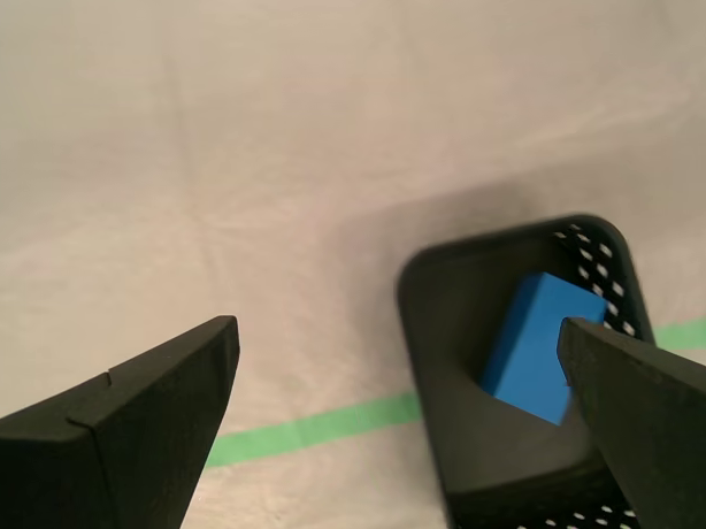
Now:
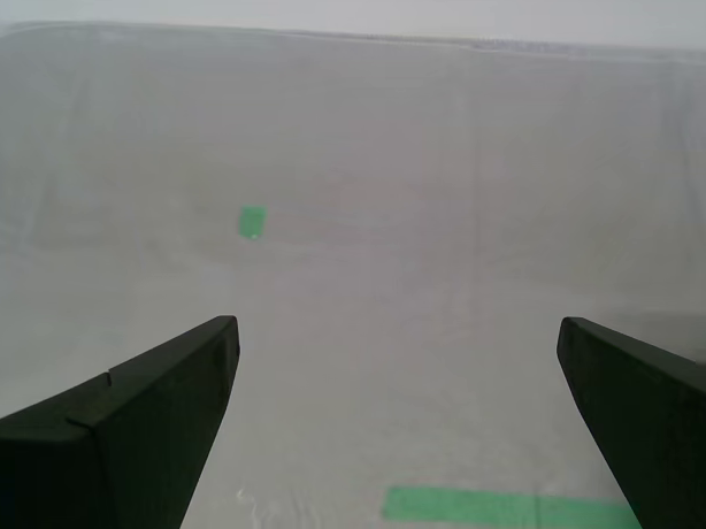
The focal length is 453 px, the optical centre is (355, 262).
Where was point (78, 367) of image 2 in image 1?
out of view
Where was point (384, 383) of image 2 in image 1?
hidden
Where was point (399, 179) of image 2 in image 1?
[100, 140]
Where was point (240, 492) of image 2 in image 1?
hidden
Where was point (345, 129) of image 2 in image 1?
[25, 95]
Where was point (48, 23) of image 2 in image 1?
out of view
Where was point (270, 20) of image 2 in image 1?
out of view
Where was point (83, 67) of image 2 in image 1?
out of view
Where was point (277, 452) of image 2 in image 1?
hidden
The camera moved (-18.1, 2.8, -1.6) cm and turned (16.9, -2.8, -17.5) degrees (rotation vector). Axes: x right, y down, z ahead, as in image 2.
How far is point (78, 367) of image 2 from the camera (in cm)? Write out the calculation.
Match in image 1: out of view, so can't triangulate
Estimated depth ≈ 30.8 cm
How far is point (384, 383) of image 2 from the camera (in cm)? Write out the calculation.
Match in image 1: hidden, so can't triangulate
Estimated depth ≈ 30.5 cm
